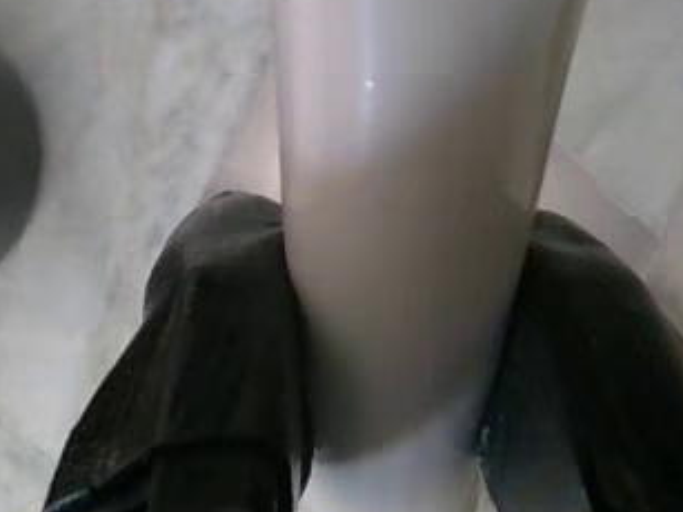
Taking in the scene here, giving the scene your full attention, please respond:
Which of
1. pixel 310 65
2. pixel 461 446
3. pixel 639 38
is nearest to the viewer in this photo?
pixel 310 65

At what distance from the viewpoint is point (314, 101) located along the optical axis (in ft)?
0.217

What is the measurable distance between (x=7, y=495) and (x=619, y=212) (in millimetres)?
512

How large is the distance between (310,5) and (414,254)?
0.071 feet

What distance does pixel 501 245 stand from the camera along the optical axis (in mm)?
75

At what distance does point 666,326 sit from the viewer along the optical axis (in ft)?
0.251

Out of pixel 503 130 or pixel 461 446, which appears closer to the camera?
pixel 503 130

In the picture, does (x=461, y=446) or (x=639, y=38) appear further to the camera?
(x=639, y=38)

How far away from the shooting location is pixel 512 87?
0.211ft

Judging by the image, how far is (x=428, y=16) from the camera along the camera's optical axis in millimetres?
59

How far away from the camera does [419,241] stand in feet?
0.234

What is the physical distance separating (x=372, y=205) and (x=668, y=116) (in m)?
0.640

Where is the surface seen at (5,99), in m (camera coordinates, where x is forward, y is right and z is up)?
(0.618, -0.235, 0.109)

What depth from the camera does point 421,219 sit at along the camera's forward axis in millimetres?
70

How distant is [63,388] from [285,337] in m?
0.667

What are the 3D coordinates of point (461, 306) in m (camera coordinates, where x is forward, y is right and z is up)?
(0.077, 0.010, -0.004)

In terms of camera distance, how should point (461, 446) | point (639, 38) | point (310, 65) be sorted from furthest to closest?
point (639, 38) → point (461, 446) → point (310, 65)

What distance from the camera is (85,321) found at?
69.6 centimetres

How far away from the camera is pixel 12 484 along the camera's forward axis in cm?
71.0

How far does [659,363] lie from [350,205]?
0.027 metres

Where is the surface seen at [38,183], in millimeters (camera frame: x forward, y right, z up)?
(686, -233, 55)

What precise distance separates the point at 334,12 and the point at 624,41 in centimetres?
64.3
